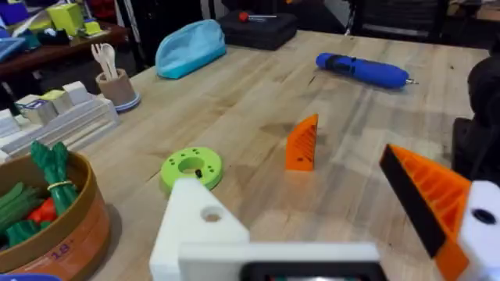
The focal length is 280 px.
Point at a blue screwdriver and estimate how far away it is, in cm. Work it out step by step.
Position in the image: (362, 68)
Edge pixels: (316, 61), (412, 81)
Apparent size = √((412 − 316)² + (81 − 61)²) = 98 px
Physical size ≈ 20.9 cm
Depth = focal length × physical size / apparent size = 280 × 20.9 / 98 = 59.7 cm
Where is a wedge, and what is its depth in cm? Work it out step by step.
Position in the image: (301, 144)
Edge pixels: (287, 140), (315, 143)
Apparent size = √((315 − 287)² + (143 − 140)²) = 28 px
Physical size ≈ 3.8 cm
Depth = focal length × physical size / apparent size = 280 × 3.8 / 28 = 38.0 cm
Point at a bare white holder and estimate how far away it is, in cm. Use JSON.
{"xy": [200, 227], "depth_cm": 10.2}
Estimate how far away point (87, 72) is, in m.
2.571
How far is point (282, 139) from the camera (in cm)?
48.0
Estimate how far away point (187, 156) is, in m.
0.429
